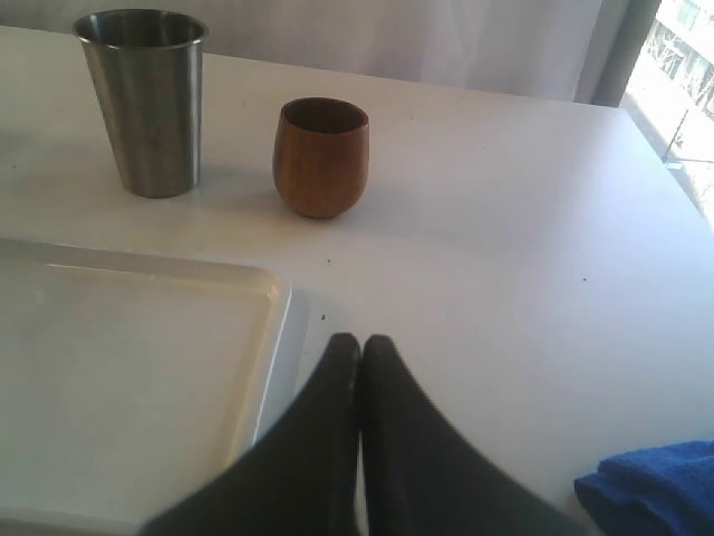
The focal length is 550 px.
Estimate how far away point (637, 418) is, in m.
0.306
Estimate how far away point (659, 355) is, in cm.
34.8
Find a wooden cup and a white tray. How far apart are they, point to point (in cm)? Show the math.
Wooden cup: at (321, 156), depth ≈ 39.5 cm
White tray: at (275, 292), depth ≈ 36.1 cm
Gap in the image plane ≈ 9.8 cm
Depth gap = 39.5 - 36.1 = 3.4 cm
Straight-line distance = √(gap in the image plane² + depth gap²) = √(9.8² + 3.4²) = 10.4 cm
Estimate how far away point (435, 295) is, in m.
0.378
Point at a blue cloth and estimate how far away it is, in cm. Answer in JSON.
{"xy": [654, 491], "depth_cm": 23.9}
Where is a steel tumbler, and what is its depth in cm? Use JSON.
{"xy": [142, 101], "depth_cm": 38.2}
